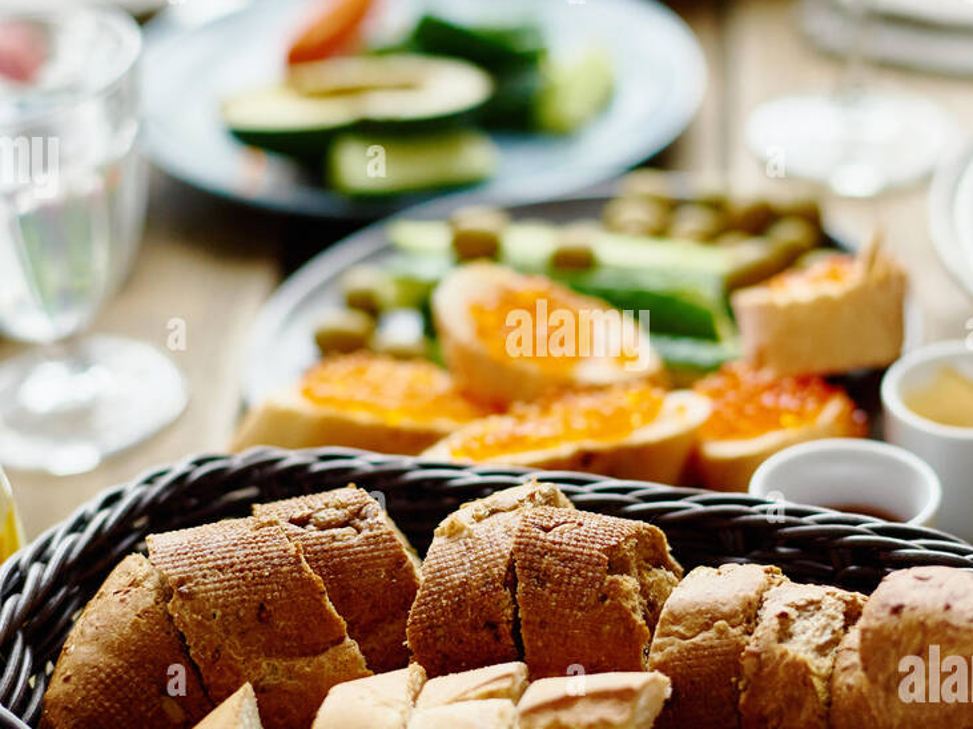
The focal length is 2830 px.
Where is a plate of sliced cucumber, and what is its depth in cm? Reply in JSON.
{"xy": [414, 84], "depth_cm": 112.9}
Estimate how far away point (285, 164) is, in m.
1.117
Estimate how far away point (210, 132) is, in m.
1.138
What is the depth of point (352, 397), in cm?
95.1
